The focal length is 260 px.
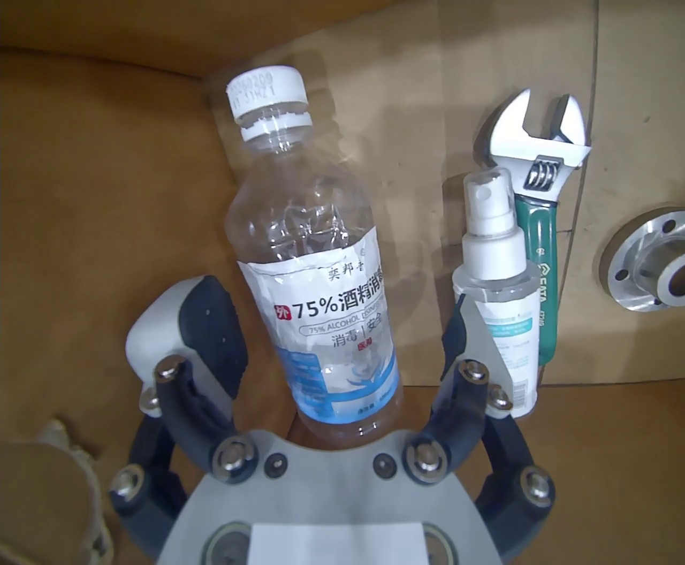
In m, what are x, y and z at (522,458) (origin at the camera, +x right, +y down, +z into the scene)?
(0.054, 0.049, 0.068)

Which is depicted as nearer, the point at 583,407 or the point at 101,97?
the point at 101,97

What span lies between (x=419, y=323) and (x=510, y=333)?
2.34 inches

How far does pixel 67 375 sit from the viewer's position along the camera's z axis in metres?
0.078

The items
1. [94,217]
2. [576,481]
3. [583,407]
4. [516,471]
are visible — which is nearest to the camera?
[516,471]

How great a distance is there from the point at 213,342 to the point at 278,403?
0.104 metres

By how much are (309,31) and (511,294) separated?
0.166 m

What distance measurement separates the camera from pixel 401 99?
12.6 cm

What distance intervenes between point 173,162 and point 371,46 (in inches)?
4.45

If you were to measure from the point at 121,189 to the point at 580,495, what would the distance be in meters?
0.266

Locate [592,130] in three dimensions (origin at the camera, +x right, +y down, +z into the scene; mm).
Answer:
(129, -77, 114)

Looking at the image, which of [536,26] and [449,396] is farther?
[536,26]

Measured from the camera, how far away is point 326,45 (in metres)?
0.123

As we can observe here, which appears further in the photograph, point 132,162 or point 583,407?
point 583,407

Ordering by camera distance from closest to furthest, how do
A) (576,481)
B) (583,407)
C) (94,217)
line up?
(94,217) → (576,481) → (583,407)

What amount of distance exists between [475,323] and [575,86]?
0.124 metres

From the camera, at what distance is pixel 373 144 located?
138 mm

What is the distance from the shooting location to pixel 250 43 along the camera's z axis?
0.119 meters

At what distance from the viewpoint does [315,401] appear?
0.133 m

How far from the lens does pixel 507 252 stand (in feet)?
0.402

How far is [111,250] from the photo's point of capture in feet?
0.313

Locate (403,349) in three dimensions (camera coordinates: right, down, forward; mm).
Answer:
(54, 49, 193)

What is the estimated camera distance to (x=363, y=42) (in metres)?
0.118
